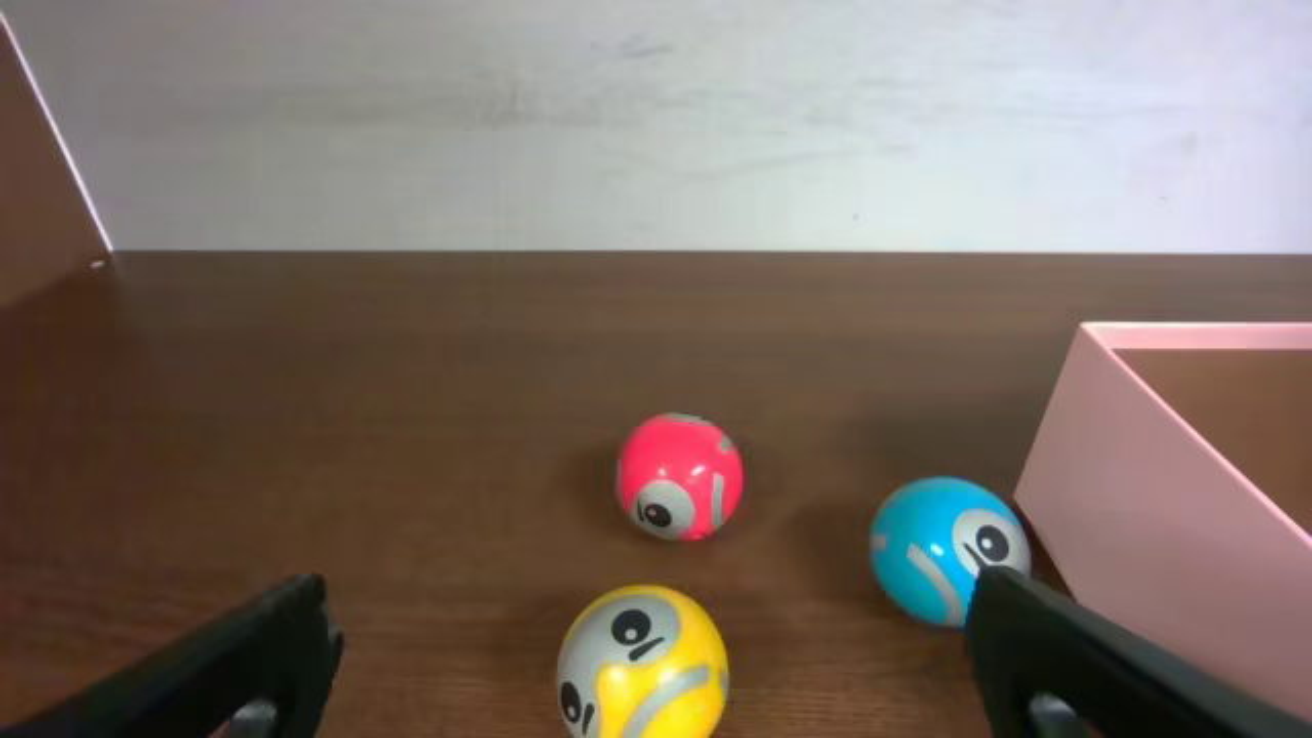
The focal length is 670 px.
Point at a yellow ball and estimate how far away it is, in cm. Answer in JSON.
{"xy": [644, 659], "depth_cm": 20.3}
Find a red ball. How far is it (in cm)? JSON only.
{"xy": [681, 464], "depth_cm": 29.1}
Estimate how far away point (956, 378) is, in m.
0.434
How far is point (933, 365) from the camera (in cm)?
44.7
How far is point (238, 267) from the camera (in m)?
0.601
